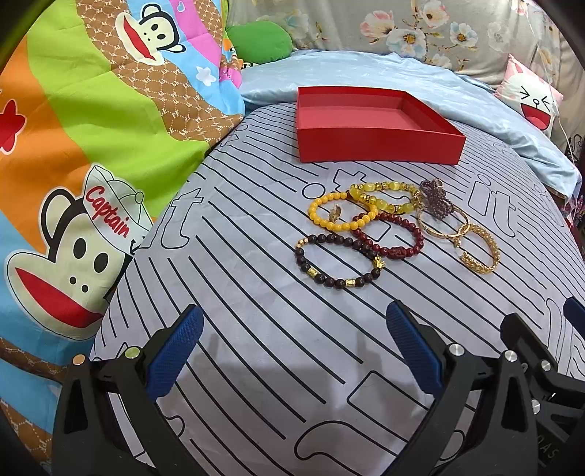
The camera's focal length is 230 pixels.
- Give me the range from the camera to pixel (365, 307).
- 156 millimetres, roughly.
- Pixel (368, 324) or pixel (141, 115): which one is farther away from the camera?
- The farther one is pixel (141, 115).
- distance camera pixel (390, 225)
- It's about 203 millimetres away.
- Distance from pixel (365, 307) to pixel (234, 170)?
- That's roughly 231 millimetres.
